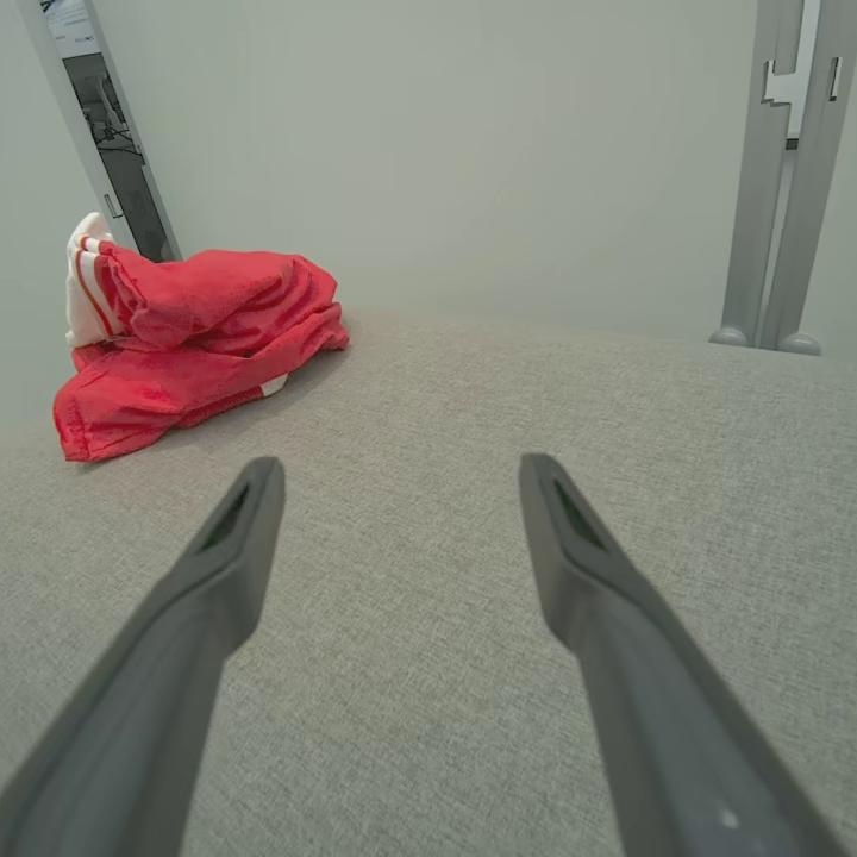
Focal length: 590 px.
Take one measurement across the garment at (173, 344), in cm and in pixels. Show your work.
Real size: about 17.7 cm
Endpoints: (67, 335), (310, 357)
Size in pixels = sqrt((310 - 67)^2 + (357 - 335)^2) = 244 px
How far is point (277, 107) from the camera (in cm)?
85.1
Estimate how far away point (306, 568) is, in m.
0.267
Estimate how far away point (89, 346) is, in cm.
44.6
